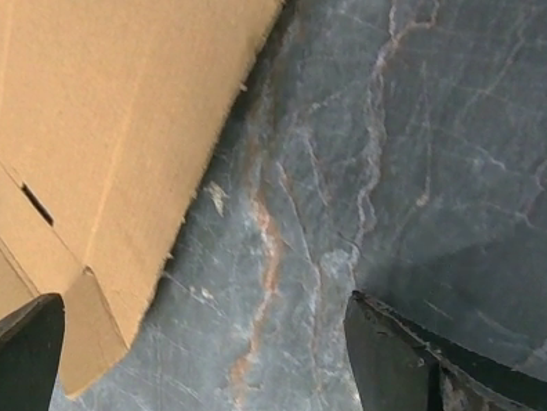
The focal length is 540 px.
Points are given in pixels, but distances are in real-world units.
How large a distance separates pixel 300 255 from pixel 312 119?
40 millimetres

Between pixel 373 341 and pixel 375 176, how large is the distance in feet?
0.137

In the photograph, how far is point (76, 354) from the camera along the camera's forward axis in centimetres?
22.4

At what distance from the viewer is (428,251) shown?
13.8 centimetres

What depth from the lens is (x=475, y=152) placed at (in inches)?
4.98

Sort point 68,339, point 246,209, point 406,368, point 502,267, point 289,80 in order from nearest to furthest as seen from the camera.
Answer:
point 406,368 < point 502,267 < point 289,80 < point 246,209 < point 68,339

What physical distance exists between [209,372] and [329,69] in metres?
0.122

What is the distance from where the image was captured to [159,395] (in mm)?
229

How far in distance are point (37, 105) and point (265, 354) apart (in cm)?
14.9

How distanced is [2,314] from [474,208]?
0.256m

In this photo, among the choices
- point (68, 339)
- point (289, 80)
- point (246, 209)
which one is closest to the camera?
point (289, 80)

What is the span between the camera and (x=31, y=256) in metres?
0.272

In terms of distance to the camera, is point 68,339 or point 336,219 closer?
point 336,219

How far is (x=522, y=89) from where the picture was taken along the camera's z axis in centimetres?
11.8

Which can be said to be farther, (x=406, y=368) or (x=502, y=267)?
(x=502, y=267)

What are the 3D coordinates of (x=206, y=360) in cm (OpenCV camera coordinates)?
(-2.6, 6.0, 20.3)

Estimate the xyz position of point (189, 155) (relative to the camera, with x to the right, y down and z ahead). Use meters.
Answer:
(-0.027, -0.016, 0.175)

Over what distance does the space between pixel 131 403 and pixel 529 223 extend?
7.69 inches

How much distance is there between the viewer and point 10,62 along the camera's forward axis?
0.785 ft

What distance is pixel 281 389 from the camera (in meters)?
0.181

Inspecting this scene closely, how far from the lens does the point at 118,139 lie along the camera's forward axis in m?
0.202

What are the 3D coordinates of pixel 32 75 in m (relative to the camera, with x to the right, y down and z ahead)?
(-0.106, -0.057, 0.231)

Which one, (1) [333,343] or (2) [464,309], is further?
(1) [333,343]
